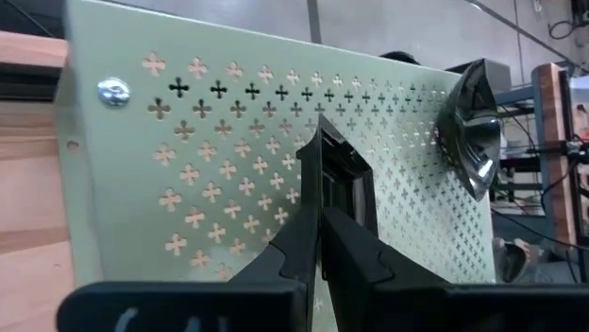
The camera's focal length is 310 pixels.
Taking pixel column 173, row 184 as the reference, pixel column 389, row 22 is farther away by 1446mm.
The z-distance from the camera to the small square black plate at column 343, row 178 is 136mm.
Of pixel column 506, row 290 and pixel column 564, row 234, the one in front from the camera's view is pixel column 506, row 290.
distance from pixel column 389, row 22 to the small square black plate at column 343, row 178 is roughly 1656mm
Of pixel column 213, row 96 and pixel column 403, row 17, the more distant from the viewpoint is pixel column 403, row 17.
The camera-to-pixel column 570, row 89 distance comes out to 1152mm.
